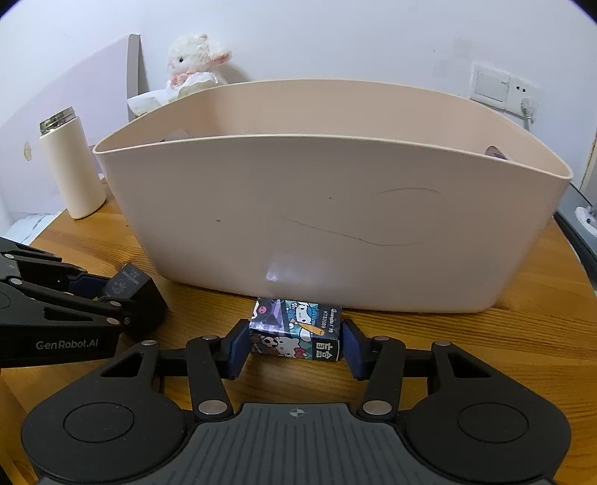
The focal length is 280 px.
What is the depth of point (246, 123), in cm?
28.7
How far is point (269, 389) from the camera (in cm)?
14.7
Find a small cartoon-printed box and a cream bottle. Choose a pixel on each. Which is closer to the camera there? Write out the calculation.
Small cartoon-printed box: pixel (297, 330), depth ≈ 13.1 cm
Cream bottle: pixel (73, 168), depth ≈ 26.2 cm
Comparison: 13.1 < 26.2
Closer to the camera: small cartoon-printed box
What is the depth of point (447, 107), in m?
0.226
